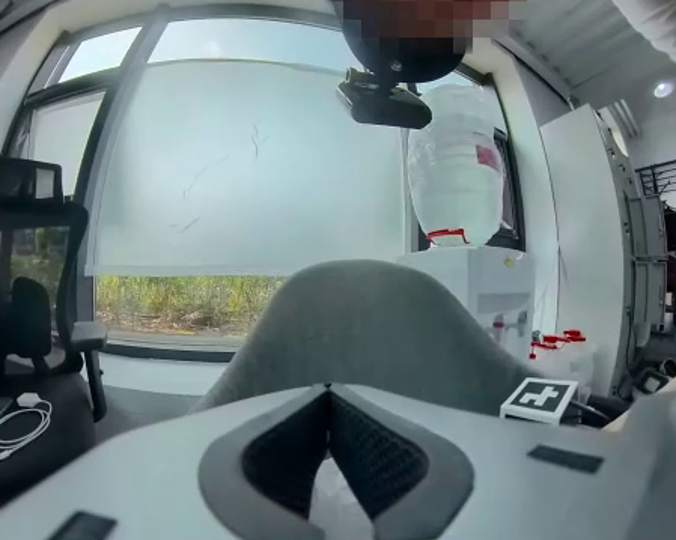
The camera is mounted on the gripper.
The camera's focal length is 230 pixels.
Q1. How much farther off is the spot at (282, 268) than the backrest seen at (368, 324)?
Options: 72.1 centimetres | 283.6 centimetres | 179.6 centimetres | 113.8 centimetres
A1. 72.1 centimetres

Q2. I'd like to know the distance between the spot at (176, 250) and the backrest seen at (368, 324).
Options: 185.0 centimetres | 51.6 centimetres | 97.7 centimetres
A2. 97.7 centimetres

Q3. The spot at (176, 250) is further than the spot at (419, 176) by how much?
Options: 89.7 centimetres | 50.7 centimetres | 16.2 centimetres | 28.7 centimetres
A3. 28.7 centimetres

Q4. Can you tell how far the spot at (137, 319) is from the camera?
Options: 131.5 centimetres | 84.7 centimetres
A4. 84.7 centimetres

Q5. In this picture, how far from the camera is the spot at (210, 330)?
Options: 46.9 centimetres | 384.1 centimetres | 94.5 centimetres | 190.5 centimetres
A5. 94.5 centimetres

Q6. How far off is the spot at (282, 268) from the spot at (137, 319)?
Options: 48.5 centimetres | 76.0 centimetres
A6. 76.0 centimetres

